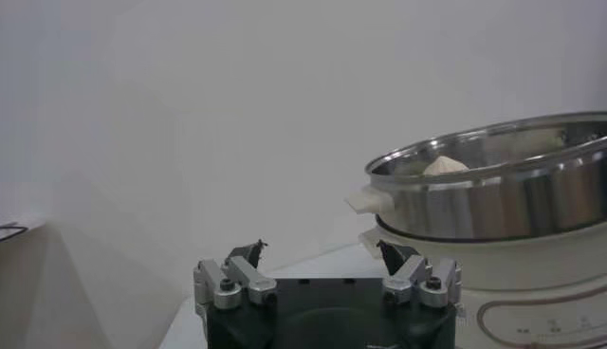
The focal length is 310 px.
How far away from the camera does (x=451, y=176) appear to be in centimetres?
29.3

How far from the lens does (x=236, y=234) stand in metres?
0.683

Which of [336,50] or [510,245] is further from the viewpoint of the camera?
[336,50]

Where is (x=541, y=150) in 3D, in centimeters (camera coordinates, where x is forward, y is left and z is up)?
(44.9, -34.4, 4.2)

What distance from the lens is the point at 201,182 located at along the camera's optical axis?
65.6cm

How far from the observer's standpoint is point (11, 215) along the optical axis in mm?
604

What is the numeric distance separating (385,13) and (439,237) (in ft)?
1.866

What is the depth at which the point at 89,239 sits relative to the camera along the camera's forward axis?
0.634 m

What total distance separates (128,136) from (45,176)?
17.4 cm

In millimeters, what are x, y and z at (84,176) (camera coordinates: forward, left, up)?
(616, 434, 6)

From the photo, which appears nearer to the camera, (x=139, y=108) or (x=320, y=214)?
(x=139, y=108)

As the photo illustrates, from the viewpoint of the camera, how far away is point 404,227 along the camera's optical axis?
13.54 inches

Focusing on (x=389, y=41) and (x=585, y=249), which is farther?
(x=389, y=41)

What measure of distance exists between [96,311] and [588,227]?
0.821 meters

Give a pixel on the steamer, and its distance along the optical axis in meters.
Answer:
(493, 199), 0.277 meters

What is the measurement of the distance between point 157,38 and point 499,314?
2.270 feet

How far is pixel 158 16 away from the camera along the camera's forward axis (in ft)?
1.970

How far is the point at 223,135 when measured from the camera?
65.1 centimetres
